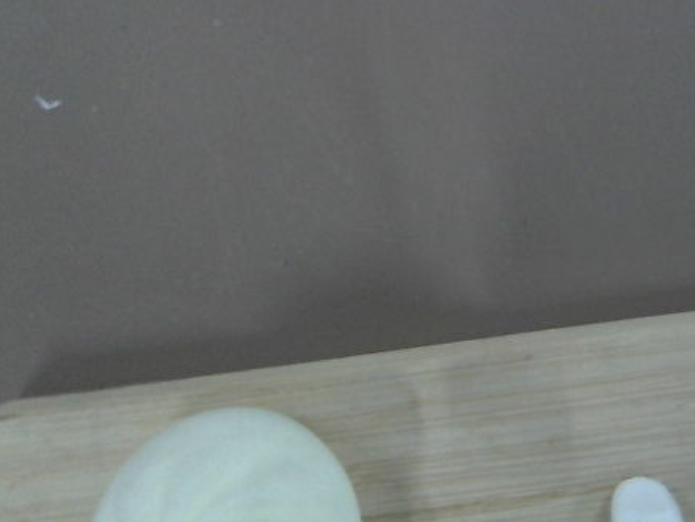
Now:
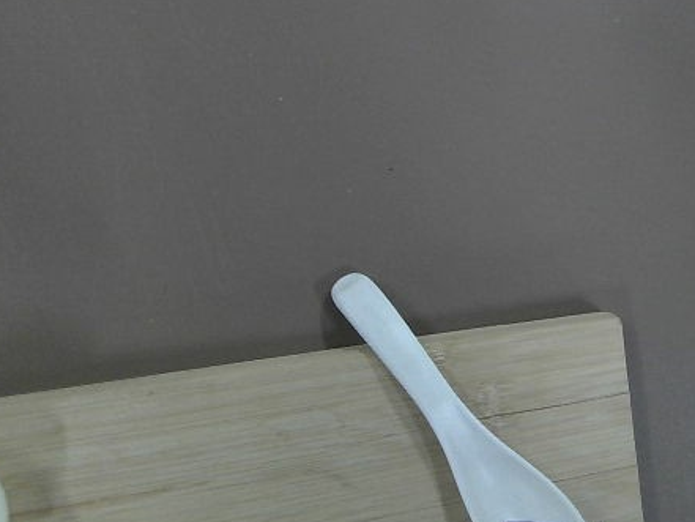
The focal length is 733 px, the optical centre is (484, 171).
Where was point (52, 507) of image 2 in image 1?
[411, 510]
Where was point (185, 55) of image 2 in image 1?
out of view
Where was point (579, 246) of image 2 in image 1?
out of view
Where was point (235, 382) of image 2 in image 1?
[641, 344]
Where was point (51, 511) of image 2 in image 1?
[409, 516]
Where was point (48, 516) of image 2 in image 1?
out of view
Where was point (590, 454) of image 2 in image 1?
out of view
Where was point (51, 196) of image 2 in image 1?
[378, 95]
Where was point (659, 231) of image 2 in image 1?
out of view
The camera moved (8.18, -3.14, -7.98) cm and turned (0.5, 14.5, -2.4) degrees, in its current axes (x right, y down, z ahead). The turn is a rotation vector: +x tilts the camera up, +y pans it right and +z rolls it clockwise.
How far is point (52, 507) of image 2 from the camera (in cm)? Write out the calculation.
Match in image 1: (411, 510)
Lens distortion: small
With the camera's turn undone = (411, 510) rotated by (-0.5, -14.5, 2.4) degrees = (198, 532)
Disparity in x = 198 - 52 = 146 px
Pixels from centre = 198 - 484 = -286 px
Depth = (focal length * move right - pixels from centre * move ahead) / disparity = (733 * 8.18 - (-286) * (-7.98)) / 146 = (5995.94 - 2282.28) / 146 = 3713.66 / 146 = 25.4 cm
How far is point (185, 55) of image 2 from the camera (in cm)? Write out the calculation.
Match in image 1: out of view, so can't triangulate
Estimated depth ≈ 29.0 cm
